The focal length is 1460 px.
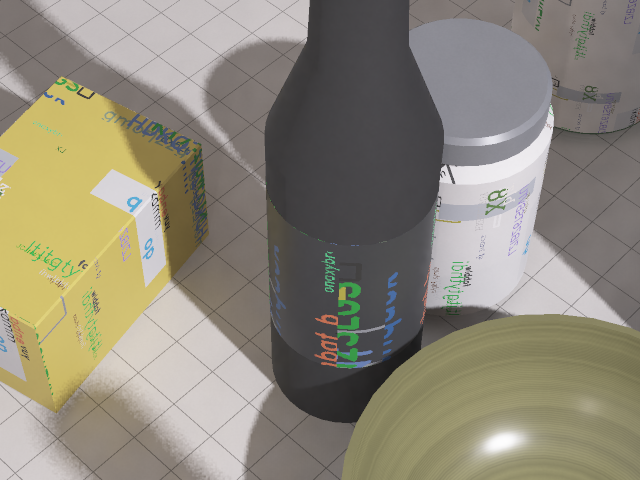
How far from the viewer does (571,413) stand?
1.844 feet

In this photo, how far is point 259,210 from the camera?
64.5 cm

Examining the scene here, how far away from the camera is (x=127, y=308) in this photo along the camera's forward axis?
59.5 cm

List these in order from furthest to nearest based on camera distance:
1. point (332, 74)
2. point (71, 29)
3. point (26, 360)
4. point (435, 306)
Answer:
point (71, 29), point (435, 306), point (26, 360), point (332, 74)

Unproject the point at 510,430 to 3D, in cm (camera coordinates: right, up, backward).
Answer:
(7.3, -7.3, -56.3)

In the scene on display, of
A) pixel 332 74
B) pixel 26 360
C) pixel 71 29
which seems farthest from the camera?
pixel 71 29

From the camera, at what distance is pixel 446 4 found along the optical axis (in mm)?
726

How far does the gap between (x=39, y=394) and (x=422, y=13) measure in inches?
10.93

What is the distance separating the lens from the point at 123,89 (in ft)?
2.261

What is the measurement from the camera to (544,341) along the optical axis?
552mm

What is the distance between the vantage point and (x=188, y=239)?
61.9cm

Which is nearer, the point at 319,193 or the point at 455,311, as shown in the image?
the point at 319,193

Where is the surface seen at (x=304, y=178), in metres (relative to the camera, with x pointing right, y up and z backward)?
(-0.005, 0.020, -0.471)

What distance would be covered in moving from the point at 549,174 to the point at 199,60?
17.6cm

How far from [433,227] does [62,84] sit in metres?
0.183

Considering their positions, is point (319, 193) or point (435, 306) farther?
point (435, 306)

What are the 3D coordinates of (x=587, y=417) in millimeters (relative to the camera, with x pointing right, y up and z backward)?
(102, -68, -561)

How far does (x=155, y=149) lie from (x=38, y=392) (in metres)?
0.106

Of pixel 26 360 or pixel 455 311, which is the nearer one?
pixel 26 360

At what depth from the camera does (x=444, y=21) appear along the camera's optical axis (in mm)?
561

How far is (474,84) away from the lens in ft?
1.774

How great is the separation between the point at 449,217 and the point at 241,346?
10.8cm
